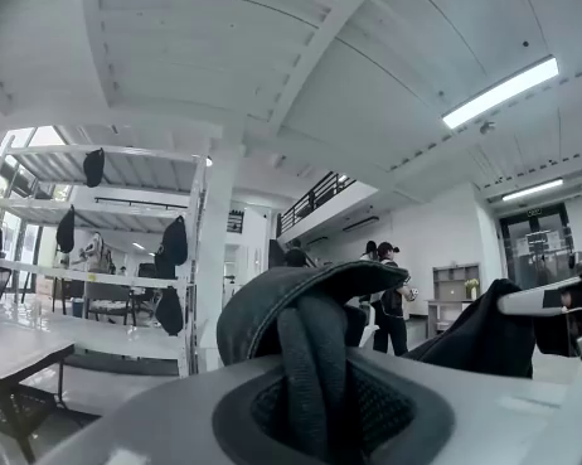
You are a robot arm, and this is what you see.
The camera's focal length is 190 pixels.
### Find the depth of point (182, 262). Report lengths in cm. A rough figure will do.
109 centimeters or so.

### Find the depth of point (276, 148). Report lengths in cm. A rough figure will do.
The camera is 227 centimeters from point (276, 148).

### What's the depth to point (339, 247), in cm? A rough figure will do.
563 centimeters, roughly.

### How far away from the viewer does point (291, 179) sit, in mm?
That's 8147 millimeters.

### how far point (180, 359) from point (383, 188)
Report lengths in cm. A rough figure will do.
Just about 333 centimeters.

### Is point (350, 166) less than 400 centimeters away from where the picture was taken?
Yes

